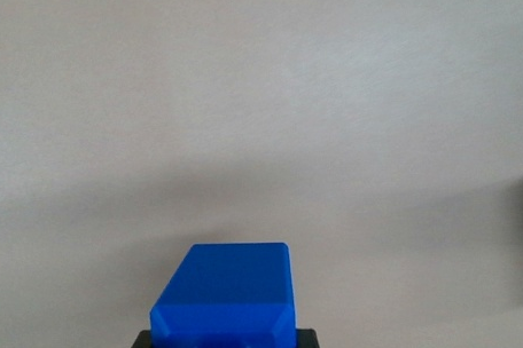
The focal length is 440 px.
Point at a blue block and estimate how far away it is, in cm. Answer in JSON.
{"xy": [224, 325], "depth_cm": 13.9}
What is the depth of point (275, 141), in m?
0.33
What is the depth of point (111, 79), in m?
0.33
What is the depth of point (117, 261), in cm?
34.5
